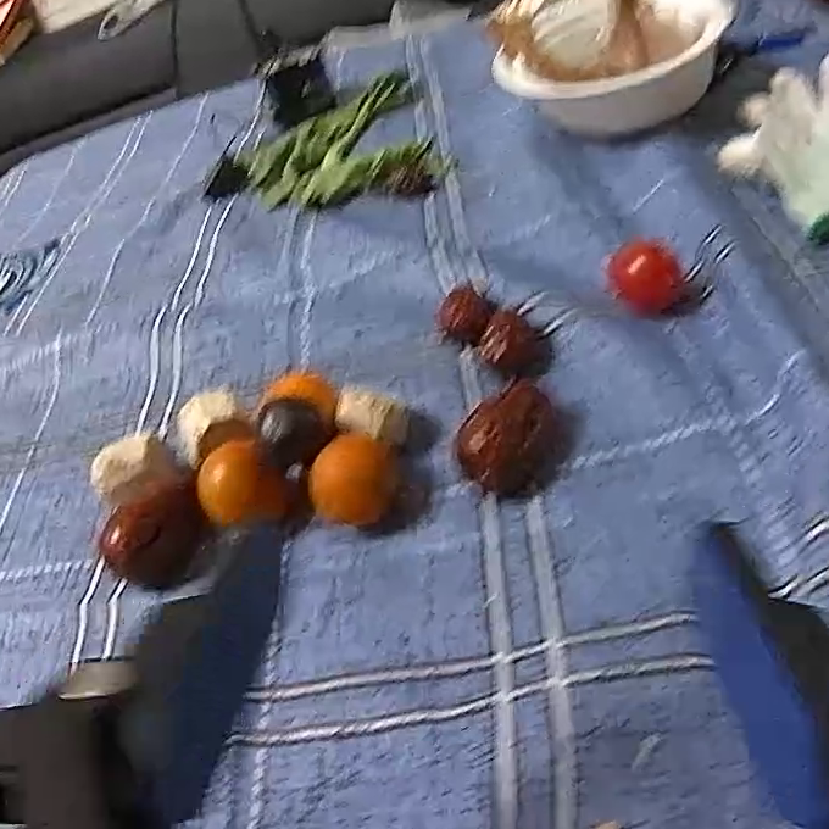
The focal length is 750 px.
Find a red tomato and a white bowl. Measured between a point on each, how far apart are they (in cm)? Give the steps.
Red tomato: at (647, 277), depth ~ 29.0 cm
White bowl: at (613, 106), depth ~ 40.5 cm
Gap in the image plane ~ 10.6 cm
Depth gap = 40.5 - 29.0 = 11.5 cm
Total distance = sqrt(gap in the image plane**2 + depth gap**2) = sqrt(10.6**2 + 11.5**2) = 15.6 cm
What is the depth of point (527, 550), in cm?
22.5
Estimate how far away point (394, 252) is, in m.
0.380
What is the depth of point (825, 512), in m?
0.185
